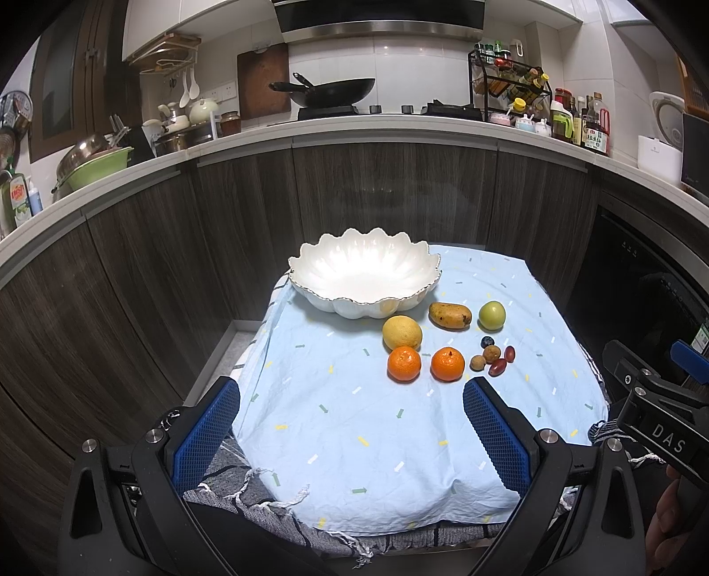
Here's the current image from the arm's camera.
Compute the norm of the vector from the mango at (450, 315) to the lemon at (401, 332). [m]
Approximately 0.101 m
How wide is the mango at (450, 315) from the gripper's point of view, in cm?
Approximately 4.3 cm
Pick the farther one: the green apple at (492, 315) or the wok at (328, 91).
The wok
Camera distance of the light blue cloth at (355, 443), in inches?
Approximately 10.9 in
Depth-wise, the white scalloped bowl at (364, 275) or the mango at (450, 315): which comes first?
The mango
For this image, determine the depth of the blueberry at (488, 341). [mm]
Approximately 381 mm
